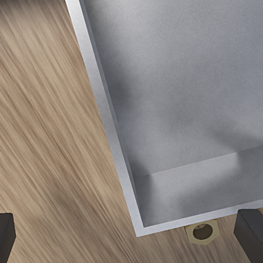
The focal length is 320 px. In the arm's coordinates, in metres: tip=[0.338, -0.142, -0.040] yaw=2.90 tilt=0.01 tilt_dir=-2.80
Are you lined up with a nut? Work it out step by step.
Nut: pixel (202, 232)
Spot straight below the gripper: (117, 161)
Gap right in the picture ≈ 0.055 m
Gap up in the picture ≈ -0.050 m
Picture right, in the arm's axes = (cos(yaw), sin(yaw)) = (cos(2.90), sin(2.90)) = (-0.971, 0.239)
Picture up, in the arm's axes = (-sin(yaw), cos(yaw)) = (-0.239, -0.971)
Move = gap right × picture right + gap up × picture up = 0.055 × (-0.971, 0.239) + (-0.050) × (-0.239, -0.971) = (-0.041, 0.062) m
Goal = tip + move = (0.338, -0.142) + (-0.041, 0.062) = (0.297, -0.080) m
Distance to move = √((-0.041)² + 0.062²) = 0.074 m
Lined up (within 0.02 m)? 0.074 ≥ 0.02, so no
